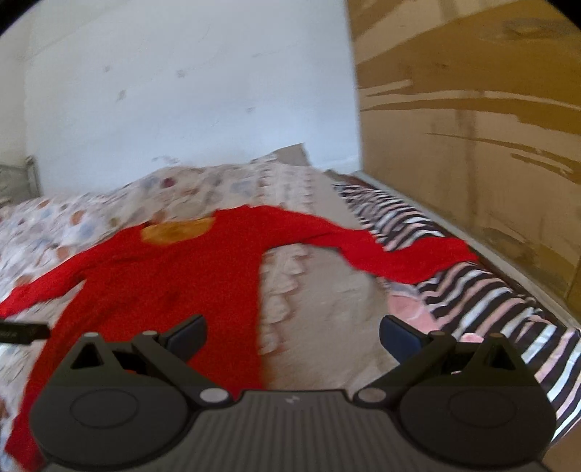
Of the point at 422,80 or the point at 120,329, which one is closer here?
the point at 120,329

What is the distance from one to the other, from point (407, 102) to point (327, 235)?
2.462ft

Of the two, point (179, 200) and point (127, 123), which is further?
point (127, 123)

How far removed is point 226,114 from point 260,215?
1.092 metres

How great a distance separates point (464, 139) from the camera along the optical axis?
0.589m

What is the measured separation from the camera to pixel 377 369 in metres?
0.212

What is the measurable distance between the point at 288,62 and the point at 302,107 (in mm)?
285

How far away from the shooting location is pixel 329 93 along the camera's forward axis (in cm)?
132.1

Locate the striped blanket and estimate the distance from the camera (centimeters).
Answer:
(483,290), 29.6 centimeters

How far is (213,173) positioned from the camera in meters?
0.766

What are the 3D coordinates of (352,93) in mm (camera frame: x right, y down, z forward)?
(331, -909, 1324)

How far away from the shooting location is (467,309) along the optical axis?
11.47 inches

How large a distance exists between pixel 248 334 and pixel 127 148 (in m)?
1.605

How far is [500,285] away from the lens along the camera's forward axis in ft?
0.960

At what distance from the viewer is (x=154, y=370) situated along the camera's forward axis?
65 millimetres

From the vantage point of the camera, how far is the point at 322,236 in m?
0.459

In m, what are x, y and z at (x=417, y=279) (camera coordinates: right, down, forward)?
(0.196, 0.043, 0.400)

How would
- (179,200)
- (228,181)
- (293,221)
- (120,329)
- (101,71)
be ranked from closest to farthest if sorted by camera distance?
(120,329)
(293,221)
(179,200)
(228,181)
(101,71)
